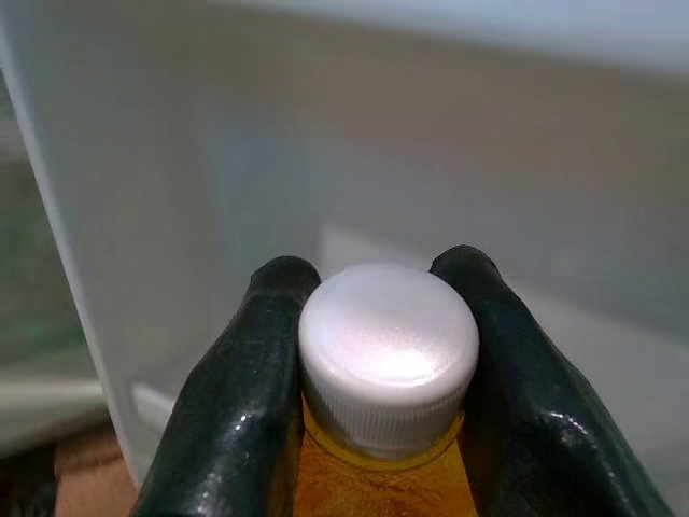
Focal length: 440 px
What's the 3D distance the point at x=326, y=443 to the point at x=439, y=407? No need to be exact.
2 cm

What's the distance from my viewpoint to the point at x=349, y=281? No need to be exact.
7 cm

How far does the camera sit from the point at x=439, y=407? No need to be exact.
6 cm

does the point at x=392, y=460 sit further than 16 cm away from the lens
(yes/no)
No

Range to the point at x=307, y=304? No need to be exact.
7 cm

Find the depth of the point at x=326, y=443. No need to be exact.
7 cm

